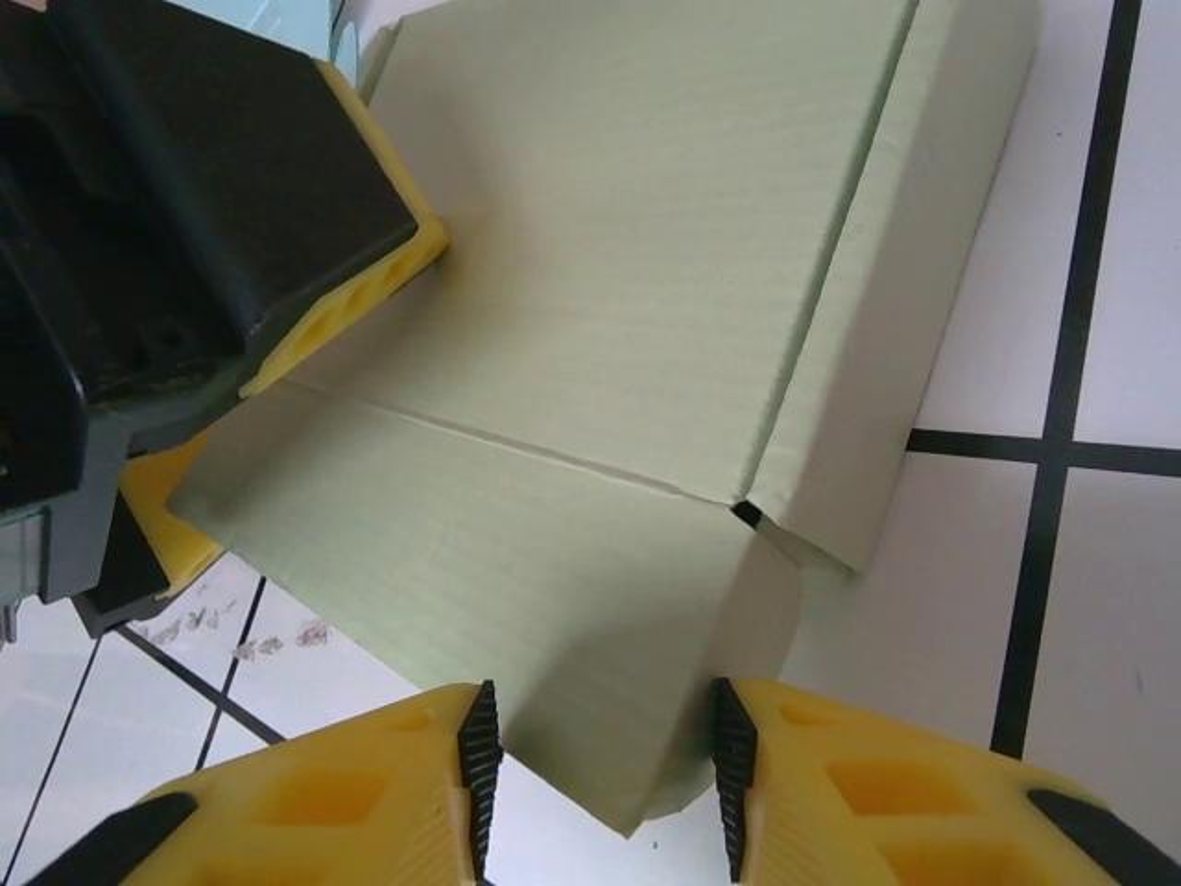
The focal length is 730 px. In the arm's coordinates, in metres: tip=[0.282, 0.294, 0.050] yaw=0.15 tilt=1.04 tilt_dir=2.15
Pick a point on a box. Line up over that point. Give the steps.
Box: pixel (567, 478)
Where the gripper would land: (606, 719)
Offset right in the image ≈ -0.004 m
Offset up in the image ≈ 0.034 m
Image right, in the arm's axes = (cos(yaw), sin(yaw)) = (cos(0.15), sin(0.15)) = (0.989, 0.149)
Image up, in the arm's axes = (-sin(yaw), cos(yaw)) = (-0.149, 0.989)
Move = offset right * image right + offset up * image up = -0.004 * (0.989, 0.149) + 0.034 * (-0.149, 0.989) = (-0.009, 0.033) m
New position = tip + move = (0.282, 0.294) + (-0.009, 0.033) = (0.273, 0.327) m
Distance to move = sqrt((-0.009)^2 + 0.033^2) = 0.034 m
Lined up to begin with (within 0.02 m)? 0.034 >= 0.02, so no
